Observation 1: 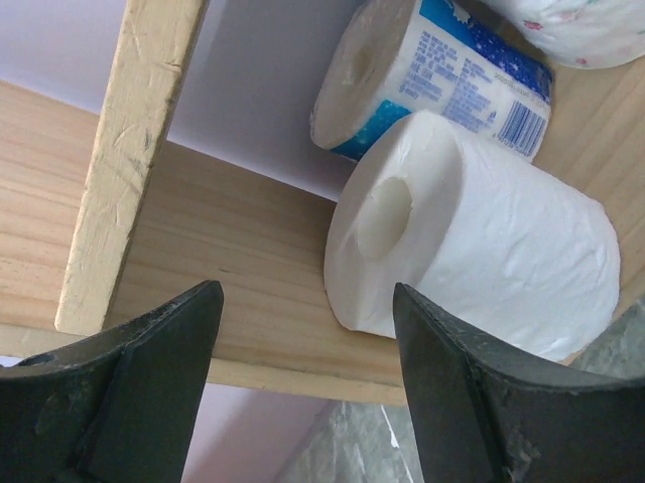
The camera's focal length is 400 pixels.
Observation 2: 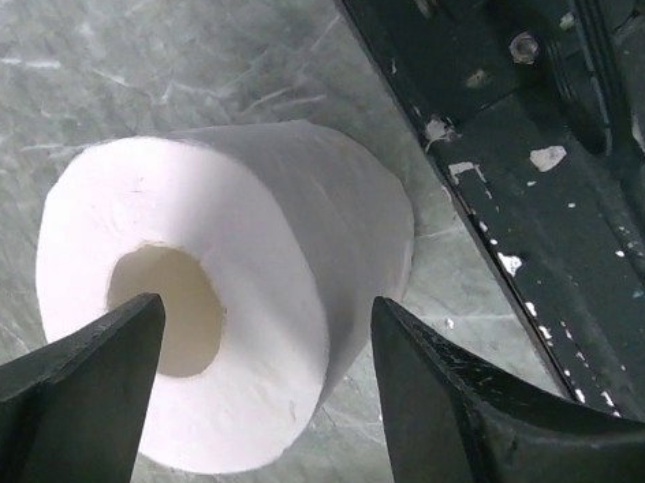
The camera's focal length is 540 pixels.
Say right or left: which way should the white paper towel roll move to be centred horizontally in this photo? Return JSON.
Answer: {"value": "right"}
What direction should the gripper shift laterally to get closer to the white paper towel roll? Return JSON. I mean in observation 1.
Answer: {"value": "right"}
